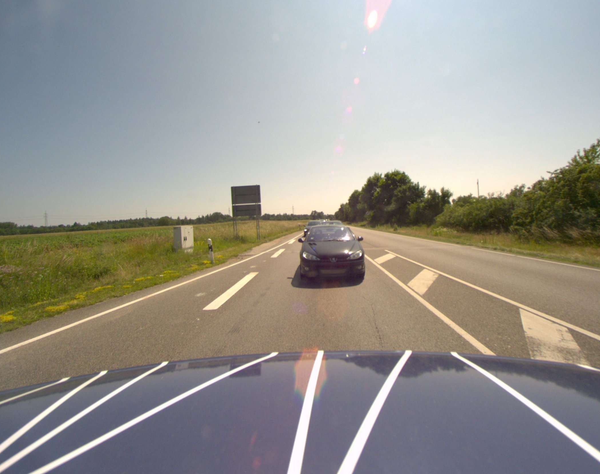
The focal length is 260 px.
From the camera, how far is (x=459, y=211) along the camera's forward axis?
68.1 ft

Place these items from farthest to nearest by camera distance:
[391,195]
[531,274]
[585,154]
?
[391,195], [585,154], [531,274]

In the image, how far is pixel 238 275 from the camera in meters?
8.51

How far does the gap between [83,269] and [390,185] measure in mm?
44450

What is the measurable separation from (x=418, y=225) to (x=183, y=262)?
2739 centimetres

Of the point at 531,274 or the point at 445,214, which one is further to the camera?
the point at 445,214

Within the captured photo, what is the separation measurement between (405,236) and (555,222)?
10.2 metres

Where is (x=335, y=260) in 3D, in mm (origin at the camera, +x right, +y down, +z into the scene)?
(855, 528, 5979)

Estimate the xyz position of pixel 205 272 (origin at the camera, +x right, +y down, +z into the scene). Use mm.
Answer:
(-3227, 1210, 9455)

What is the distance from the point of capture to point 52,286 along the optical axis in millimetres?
7361

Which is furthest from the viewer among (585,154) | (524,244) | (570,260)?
(585,154)

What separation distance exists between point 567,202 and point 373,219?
41281 mm

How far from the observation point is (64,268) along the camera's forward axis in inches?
316

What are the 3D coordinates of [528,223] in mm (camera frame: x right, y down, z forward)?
(13105, -798, 13665)

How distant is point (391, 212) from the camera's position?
42845 millimetres

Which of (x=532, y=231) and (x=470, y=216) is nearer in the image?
(x=532, y=231)

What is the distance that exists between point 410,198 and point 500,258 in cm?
3005

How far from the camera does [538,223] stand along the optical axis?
12813 millimetres

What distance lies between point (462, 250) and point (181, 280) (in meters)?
11.8

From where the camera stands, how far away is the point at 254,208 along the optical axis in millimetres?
20578

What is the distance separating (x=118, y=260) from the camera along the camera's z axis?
452 inches

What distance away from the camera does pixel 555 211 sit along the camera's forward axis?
40.2ft
